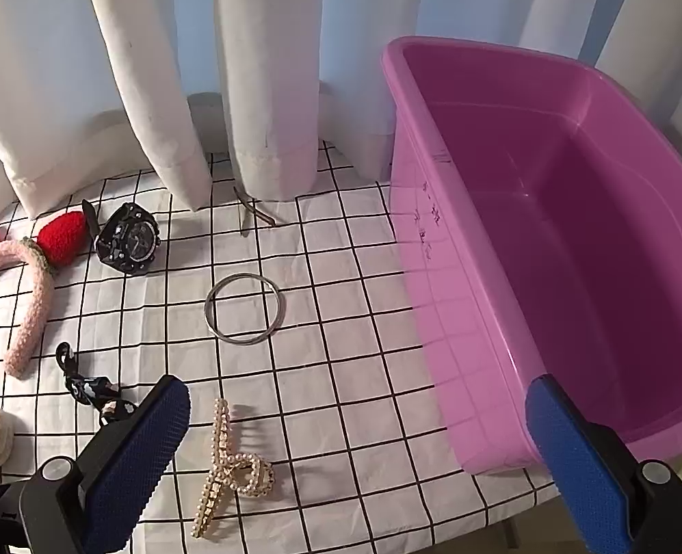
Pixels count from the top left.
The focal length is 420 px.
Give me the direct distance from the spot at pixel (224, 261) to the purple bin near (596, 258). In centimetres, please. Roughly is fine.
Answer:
35 centimeters
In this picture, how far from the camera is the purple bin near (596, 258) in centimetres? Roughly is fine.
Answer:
35 centimeters
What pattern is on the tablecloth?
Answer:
It has a grid of black lines on white.
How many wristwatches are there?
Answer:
There is one wristwatch.
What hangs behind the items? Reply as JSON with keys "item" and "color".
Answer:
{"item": "curtain", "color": "white"}
